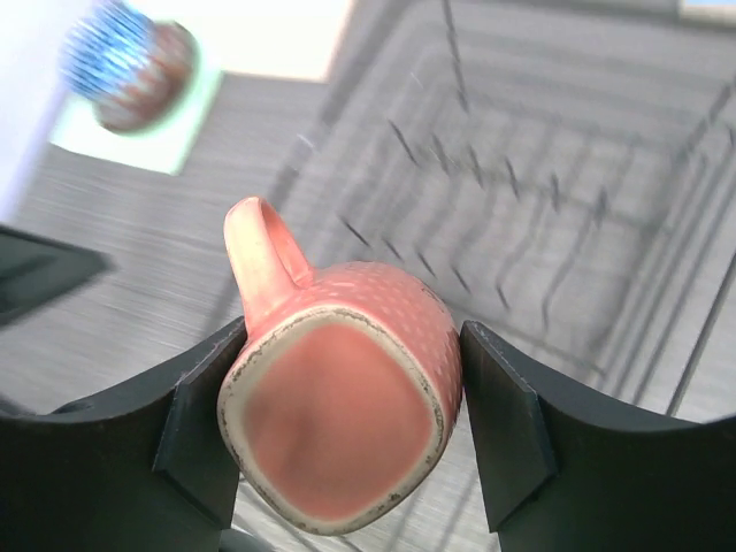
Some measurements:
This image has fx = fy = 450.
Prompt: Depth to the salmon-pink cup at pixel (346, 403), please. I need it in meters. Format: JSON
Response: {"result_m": 0.098}

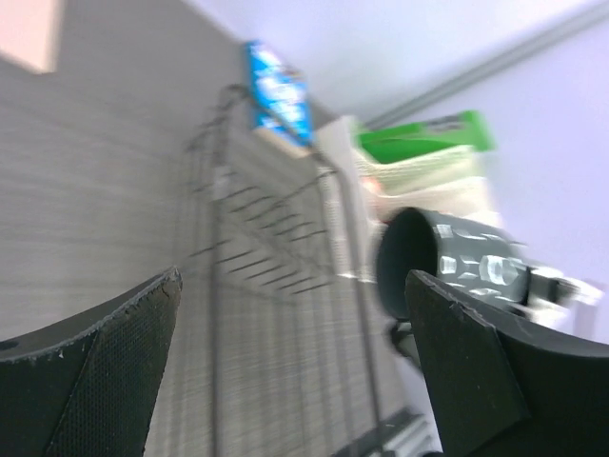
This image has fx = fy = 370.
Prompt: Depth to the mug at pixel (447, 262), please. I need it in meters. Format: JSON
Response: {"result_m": 0.261}

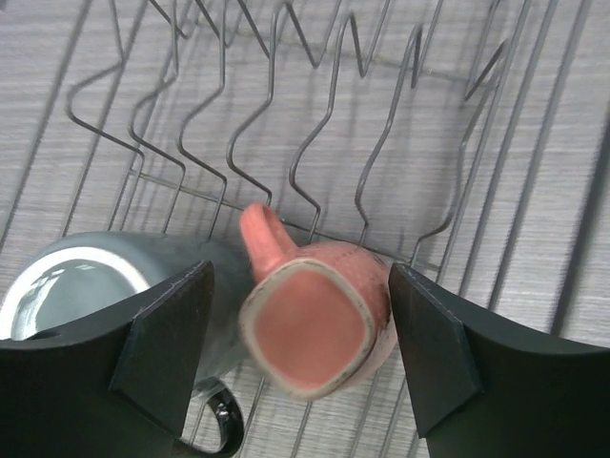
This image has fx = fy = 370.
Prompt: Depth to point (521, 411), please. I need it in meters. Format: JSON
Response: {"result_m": 0.061}

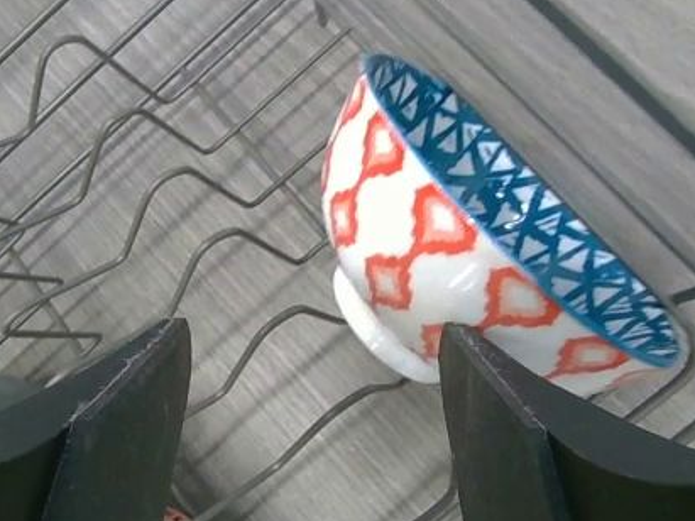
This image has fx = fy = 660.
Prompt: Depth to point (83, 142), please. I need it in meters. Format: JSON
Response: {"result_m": 0.309}

